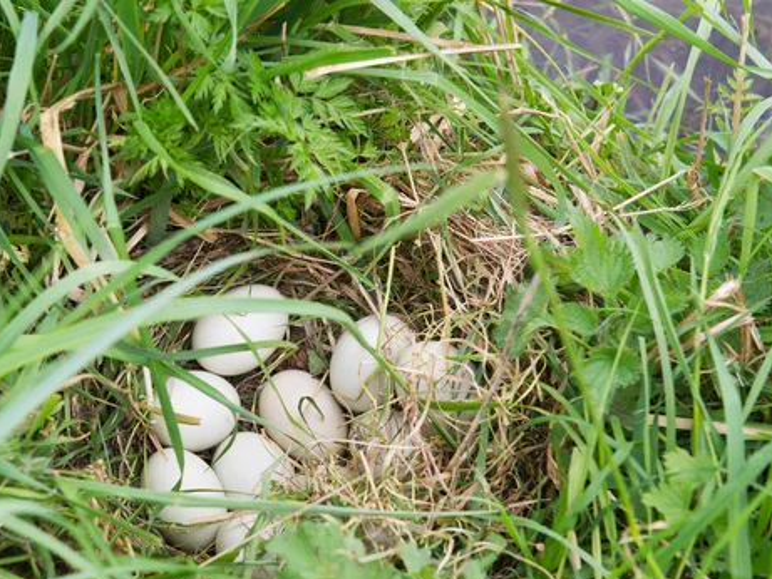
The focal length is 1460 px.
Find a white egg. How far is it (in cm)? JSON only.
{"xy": [191, 484], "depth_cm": 84.3}
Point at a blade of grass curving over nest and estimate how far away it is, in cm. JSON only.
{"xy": [37, 394], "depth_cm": 62.0}
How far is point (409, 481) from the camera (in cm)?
84.6
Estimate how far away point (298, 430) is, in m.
0.883
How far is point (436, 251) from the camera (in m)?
0.892
